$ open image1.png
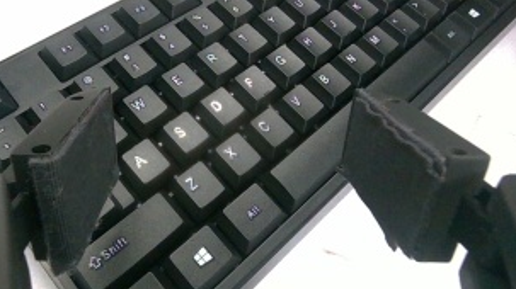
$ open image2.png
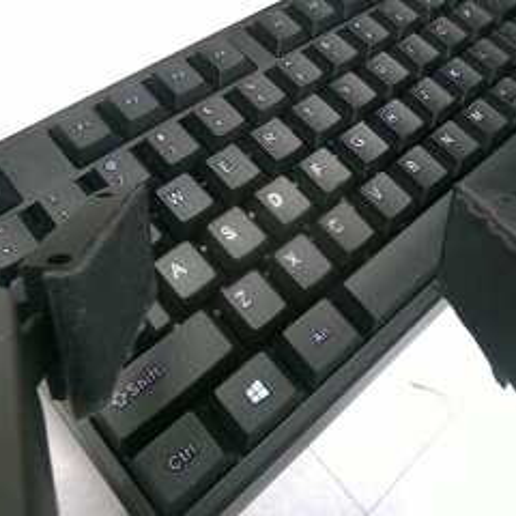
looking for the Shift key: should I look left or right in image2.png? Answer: left
